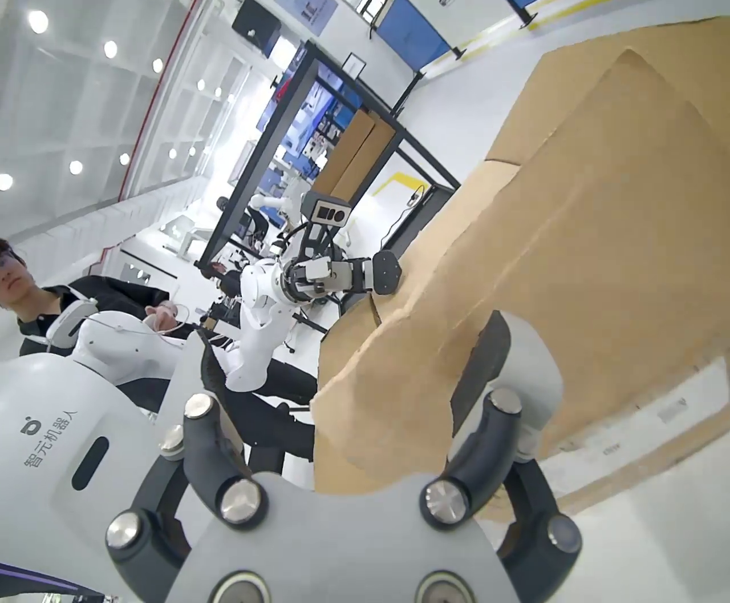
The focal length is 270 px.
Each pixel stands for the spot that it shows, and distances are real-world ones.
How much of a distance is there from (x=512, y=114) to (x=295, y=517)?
0.405m

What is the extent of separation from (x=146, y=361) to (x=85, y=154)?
5.120 meters

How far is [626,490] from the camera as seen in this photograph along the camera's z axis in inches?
8.54

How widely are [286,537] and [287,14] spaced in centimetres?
444.3

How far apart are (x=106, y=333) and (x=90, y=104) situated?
493.8 cm

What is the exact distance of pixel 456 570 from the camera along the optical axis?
5.4 centimetres

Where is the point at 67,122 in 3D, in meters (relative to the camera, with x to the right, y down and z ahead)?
(-3.610, -2.336, 3.042)

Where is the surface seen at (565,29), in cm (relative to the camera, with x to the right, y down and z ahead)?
(138.1, -186.5, 158.9)

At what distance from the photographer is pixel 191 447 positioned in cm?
6.8

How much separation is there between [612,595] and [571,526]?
0.264m

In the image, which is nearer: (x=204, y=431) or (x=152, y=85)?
(x=204, y=431)

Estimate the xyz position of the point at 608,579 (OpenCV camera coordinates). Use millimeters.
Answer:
(203, 216, 200)

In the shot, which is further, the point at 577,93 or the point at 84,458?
the point at 84,458

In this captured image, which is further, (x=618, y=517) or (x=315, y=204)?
(x=315, y=204)

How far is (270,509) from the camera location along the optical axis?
0.203 ft

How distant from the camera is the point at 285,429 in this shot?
3.121 ft

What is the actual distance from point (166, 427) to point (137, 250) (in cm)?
518.6

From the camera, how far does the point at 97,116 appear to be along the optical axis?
3404 mm

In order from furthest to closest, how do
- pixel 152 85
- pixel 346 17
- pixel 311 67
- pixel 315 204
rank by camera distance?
pixel 152 85
pixel 346 17
pixel 311 67
pixel 315 204

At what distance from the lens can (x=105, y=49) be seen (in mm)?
2919

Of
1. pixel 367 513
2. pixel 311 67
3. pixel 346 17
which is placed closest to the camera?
pixel 367 513

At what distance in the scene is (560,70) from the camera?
24.7cm

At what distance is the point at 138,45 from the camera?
3.300 meters
